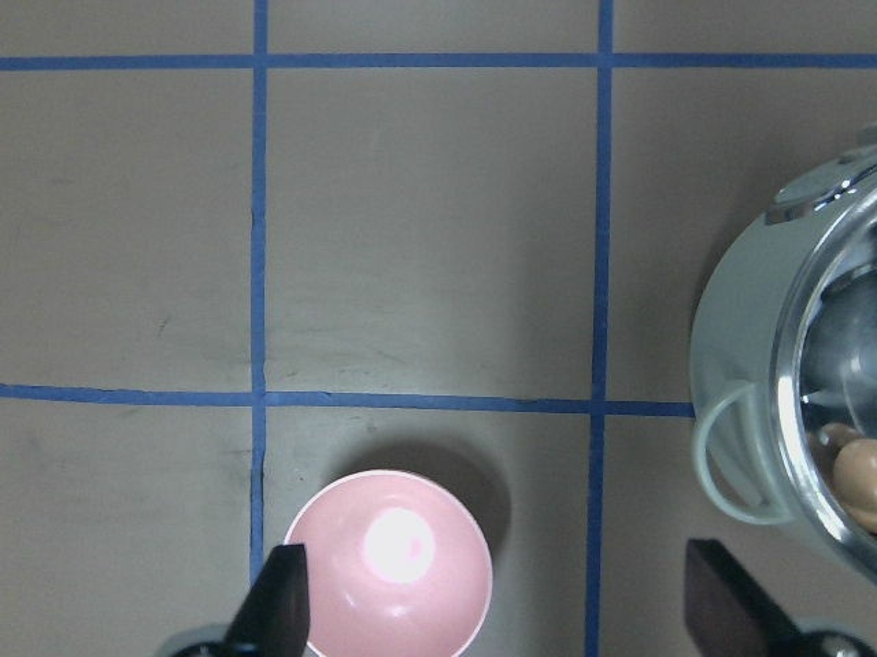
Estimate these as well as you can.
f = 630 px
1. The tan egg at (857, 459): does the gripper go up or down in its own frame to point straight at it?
down
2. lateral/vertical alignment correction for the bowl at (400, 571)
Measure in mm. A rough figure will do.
42 to the left, then 141 down
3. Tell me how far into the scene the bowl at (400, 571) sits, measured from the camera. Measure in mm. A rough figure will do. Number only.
444
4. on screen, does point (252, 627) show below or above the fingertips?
Below
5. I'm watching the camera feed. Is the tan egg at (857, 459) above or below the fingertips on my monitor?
Above
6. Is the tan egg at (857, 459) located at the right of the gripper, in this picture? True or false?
True
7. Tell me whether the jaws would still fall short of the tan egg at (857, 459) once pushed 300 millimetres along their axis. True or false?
False
